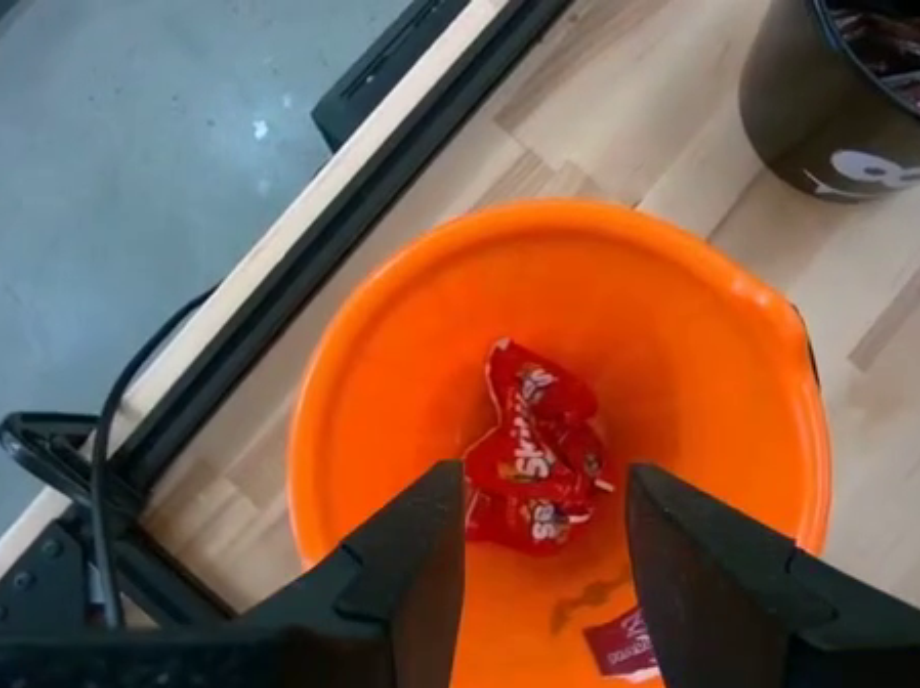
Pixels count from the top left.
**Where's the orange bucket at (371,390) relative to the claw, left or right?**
left

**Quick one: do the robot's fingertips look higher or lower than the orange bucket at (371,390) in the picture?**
lower

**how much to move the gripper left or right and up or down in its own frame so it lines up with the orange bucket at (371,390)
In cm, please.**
5.1 centimetres left, 2.9 centimetres down

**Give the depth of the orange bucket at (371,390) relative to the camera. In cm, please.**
about 23.3 centimetres

